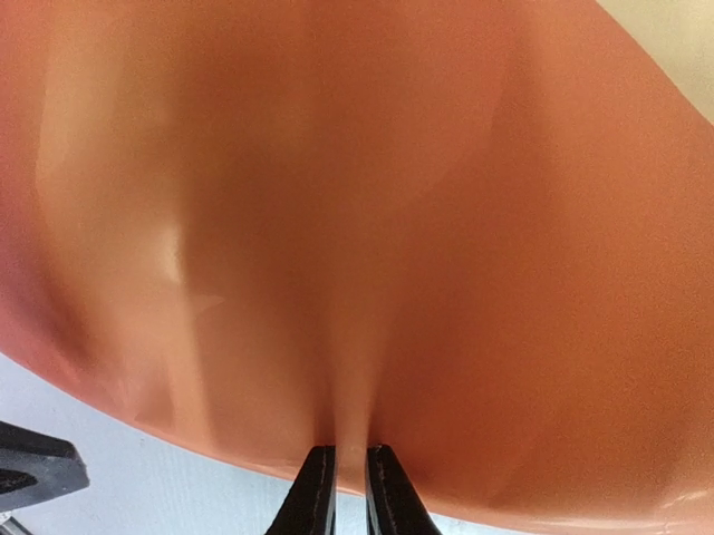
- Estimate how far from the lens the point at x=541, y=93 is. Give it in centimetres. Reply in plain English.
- The camera sees the point at x=541, y=93 at a depth of 7 centimetres.
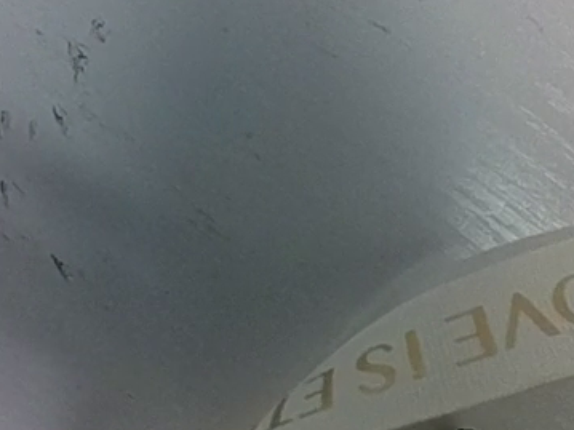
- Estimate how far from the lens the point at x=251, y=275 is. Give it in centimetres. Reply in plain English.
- The camera sees the point at x=251, y=275 at a depth of 10 centimetres.
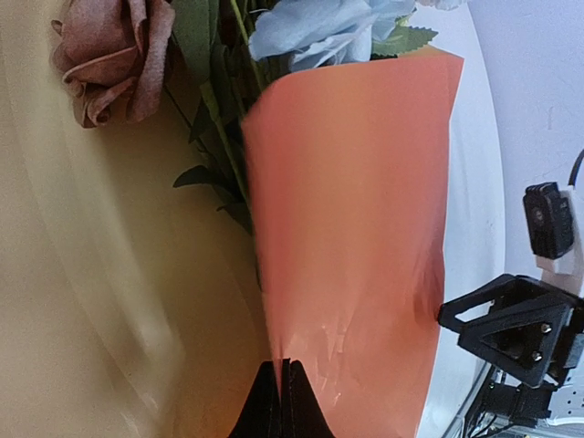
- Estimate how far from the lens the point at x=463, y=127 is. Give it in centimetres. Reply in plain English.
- The camera sees the point at x=463, y=127 at a depth of 32 centimetres.
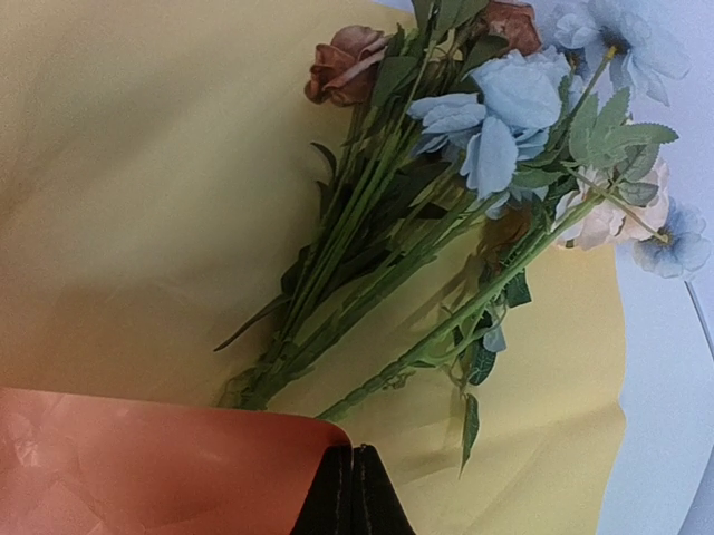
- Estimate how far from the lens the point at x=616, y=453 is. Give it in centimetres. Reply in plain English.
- The camera sees the point at x=616, y=453 at a depth of 25 centimetres.
